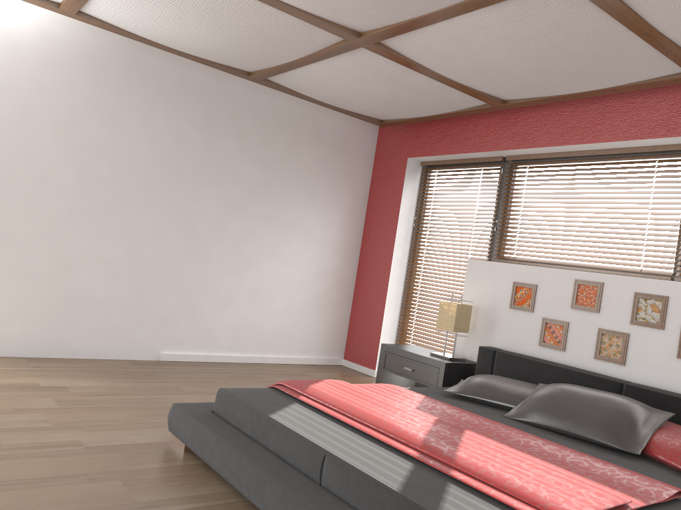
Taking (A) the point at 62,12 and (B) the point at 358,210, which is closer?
(A) the point at 62,12

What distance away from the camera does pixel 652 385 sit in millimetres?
3487

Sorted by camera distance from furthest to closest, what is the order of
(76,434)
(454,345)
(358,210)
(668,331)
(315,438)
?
(358,210)
(454,345)
(668,331)
(76,434)
(315,438)

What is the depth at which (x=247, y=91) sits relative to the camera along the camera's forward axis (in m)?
5.10

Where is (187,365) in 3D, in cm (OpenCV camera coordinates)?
(-124, 90, 479)

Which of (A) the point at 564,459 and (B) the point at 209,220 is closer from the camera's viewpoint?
(A) the point at 564,459

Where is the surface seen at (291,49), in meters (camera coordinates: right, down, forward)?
(-0.32, -1.36, 3.89)

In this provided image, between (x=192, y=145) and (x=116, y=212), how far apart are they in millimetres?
826

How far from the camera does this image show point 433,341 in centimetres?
526

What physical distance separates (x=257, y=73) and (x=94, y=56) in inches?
46.9

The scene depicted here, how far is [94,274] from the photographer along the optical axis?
4.46 metres

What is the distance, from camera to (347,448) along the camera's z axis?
7.34 ft

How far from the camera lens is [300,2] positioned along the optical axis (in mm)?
3174

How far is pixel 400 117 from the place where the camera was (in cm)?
520

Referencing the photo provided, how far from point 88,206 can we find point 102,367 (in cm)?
119

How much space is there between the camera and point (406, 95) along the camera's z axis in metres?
4.42

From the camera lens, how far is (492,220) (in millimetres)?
4985

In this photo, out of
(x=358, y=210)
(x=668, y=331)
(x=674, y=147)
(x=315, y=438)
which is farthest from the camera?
(x=358, y=210)

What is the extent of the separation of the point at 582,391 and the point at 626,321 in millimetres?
796

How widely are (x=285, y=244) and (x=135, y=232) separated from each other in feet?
4.53

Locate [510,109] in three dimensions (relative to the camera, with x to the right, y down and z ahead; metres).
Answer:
(1.36, -1.16, 4.71)

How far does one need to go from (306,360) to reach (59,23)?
3478 mm
